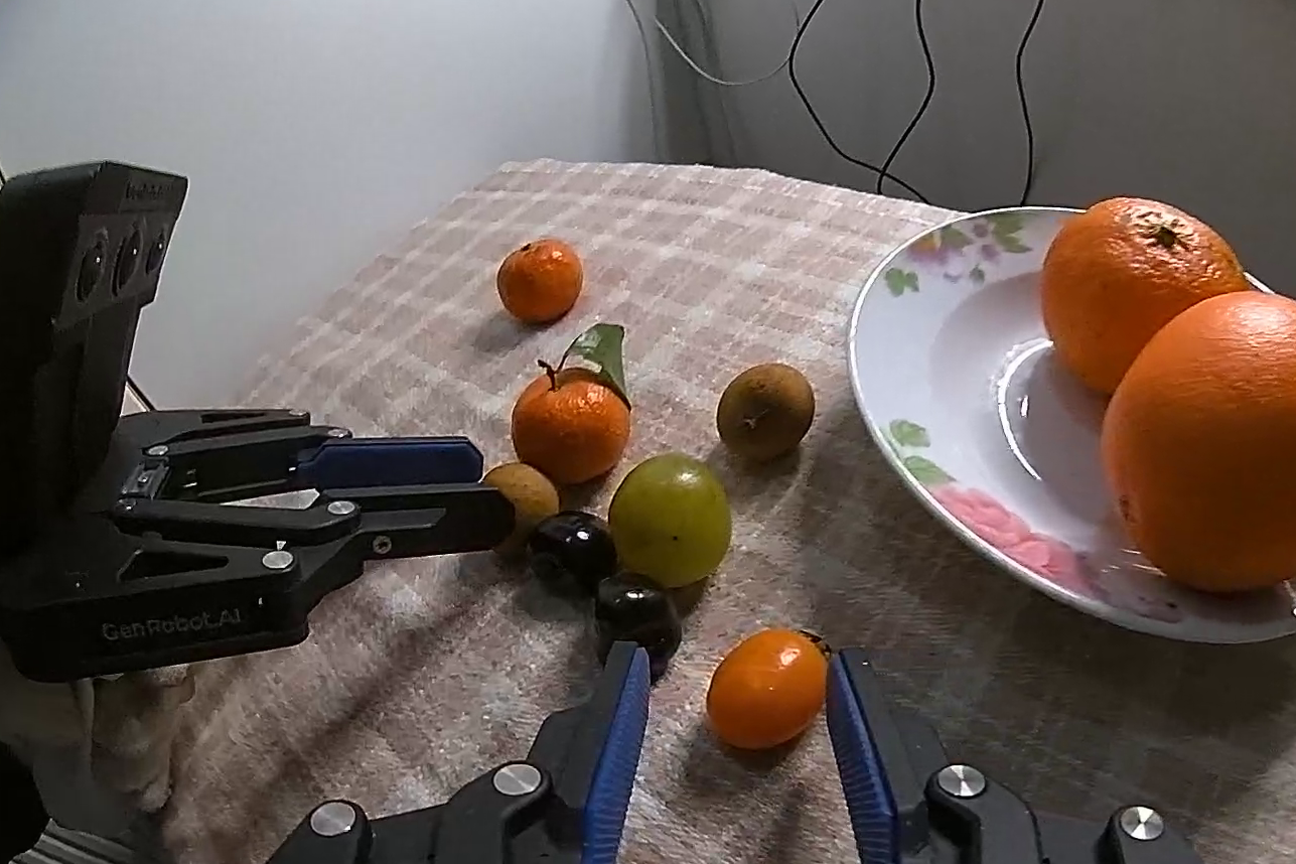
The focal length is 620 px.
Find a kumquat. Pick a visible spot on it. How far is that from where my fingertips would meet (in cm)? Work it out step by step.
Where the fingertips would meet: at (734, 677), depth ≈ 12.9 cm
Kumquat: at (763, 689), depth ≈ 12.6 cm
Forward = object depth - fingertip depth = 12.6 - 12.9 = -0.3 cm
Right of the fingertips ≈ 0.6 cm
Down from the fingertips ≈ 0.2 cm
Distance = √(forward² + right² + down²) = √((-0.3)² + 0.6² + 0.2²) = 0.7 cm
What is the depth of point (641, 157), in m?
0.59
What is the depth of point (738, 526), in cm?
17.9
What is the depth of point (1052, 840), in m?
0.07
